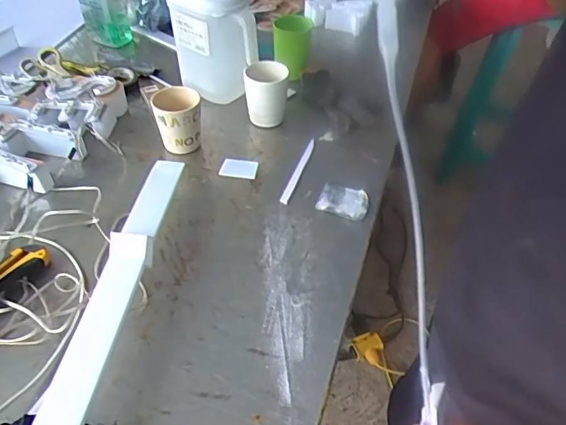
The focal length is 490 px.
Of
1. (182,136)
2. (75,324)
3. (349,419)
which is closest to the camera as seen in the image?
(75,324)

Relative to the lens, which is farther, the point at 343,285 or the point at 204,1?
the point at 204,1

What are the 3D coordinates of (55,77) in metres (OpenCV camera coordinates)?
(-0.442, -0.263, 0.943)

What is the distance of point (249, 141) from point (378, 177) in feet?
0.75

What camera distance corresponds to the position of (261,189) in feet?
2.42

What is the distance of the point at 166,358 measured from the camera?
0.53 metres

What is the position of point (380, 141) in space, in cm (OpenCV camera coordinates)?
(16.1, -11.7, 80.2)

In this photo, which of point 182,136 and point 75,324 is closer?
point 75,324

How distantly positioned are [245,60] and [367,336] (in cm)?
84.8

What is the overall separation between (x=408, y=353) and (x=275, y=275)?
930 mm

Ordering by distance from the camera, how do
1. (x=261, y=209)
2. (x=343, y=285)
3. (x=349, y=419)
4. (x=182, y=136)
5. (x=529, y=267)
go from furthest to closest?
(x=349, y=419) → (x=182, y=136) → (x=261, y=209) → (x=343, y=285) → (x=529, y=267)

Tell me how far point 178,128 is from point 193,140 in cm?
4.0

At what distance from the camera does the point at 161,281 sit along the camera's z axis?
60.5cm

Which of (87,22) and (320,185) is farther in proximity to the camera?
(87,22)

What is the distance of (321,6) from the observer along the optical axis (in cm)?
113.4

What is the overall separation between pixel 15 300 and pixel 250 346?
11.23 inches

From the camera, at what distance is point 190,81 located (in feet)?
3.09

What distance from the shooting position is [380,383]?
1.32 m

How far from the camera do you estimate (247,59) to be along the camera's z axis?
0.85 m

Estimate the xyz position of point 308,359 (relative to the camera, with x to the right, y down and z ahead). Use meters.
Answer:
(0.028, 0.162, 0.533)

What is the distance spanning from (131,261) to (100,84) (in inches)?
17.31

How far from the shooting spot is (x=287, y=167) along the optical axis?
2.544 ft

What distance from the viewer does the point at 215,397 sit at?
49.8 centimetres
